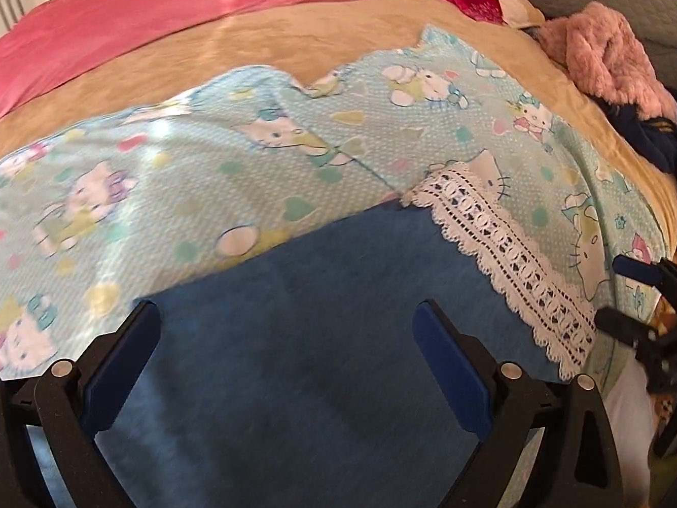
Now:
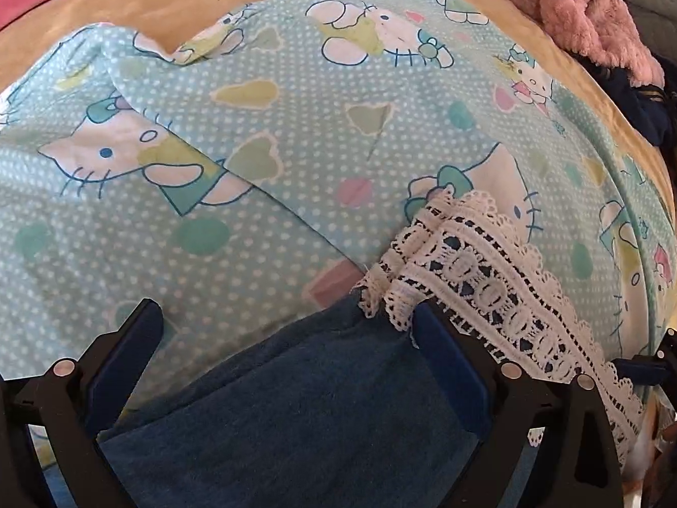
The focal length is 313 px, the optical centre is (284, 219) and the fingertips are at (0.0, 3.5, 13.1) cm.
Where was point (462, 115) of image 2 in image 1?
[464, 134]
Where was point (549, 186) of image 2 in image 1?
[521, 176]
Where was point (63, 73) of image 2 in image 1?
[234, 89]
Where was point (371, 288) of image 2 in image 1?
[405, 198]
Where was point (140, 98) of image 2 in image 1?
[292, 111]
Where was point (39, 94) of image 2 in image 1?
[217, 98]
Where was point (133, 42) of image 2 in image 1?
[288, 80]
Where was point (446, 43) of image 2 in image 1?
[467, 93]
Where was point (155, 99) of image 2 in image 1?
[300, 113]
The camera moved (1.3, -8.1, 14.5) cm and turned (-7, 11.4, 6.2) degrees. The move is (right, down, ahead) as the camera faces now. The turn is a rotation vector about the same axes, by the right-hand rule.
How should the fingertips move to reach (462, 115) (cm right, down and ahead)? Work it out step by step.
Same point in image 1: (464, 134)
Lens distortion: too large to triangulate
Estimated depth: about 16.8 cm
Right of the camera: about 11.3 cm
Down from the camera: about -6.6 cm
Offset = (right, down, depth) - fingertips = (11.3, -6.6, 16.8) - (0.0, 3.5, 13.1) = (11.3, -10.1, 3.7) cm
Between the fingers? no
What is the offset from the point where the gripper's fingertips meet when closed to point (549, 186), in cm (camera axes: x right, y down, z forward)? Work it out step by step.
Same point in image 1: (521, 176)
Lens distortion: noticeable, but triangulation still works here
With the camera's turn undone = (521, 176) rotated by (7, -11.4, -6.2) degrees = (433, 123)
Disparity in x = 433 - 549 = -116 px
Pixels from centre = 433 - 284 = 149 px
Depth = (focal length * move right - pixels from centre * move ahead) / disparity = (313 * 1.3 - 149 * 14.5) / (-116) = (406.9 - 2160.5) / (-116) = -1753.6 / (-116) = 15.1 cm
Right of the camera: about 17.5 cm
Down from the camera: about -2.2 cm
Offset = (right, down, depth) - fingertips = (17.5, -2.2, 15.1) - (0.0, 3.5, 13.1) = (17.5, -5.7, 2.0) cm
Between the fingers? no
